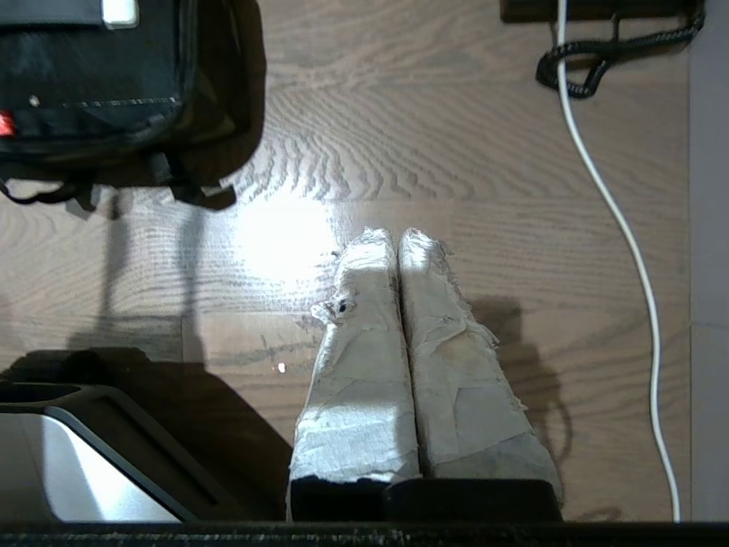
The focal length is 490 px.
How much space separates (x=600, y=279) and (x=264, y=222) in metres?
0.411

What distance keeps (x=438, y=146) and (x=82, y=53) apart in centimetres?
38.2

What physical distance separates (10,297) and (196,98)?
14.97 inches

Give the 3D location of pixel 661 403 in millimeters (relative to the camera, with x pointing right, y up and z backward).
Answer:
(361, -159, -602)

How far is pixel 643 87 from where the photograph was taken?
58.8cm

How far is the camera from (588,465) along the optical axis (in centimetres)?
60.8

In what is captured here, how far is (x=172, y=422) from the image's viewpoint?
1.986 feet

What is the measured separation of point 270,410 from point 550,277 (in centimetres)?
37.9

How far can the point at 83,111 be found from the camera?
446mm

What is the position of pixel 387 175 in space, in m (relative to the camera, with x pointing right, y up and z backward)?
(0.027, 0.118, -0.595)

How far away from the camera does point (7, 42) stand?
44.2 centimetres

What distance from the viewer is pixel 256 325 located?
60.1cm

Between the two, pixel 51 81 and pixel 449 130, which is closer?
pixel 51 81

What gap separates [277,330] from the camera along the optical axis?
1.973 ft

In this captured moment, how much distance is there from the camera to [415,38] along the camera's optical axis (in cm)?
59.0

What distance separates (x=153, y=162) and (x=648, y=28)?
0.573 metres

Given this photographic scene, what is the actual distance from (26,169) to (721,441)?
0.811m

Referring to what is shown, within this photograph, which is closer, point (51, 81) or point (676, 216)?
point (51, 81)

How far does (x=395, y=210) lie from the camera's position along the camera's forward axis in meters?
0.596

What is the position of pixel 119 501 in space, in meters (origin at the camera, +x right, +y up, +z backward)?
(-0.184, -0.171, -0.360)

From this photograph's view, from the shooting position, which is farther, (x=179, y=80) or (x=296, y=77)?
(x=296, y=77)
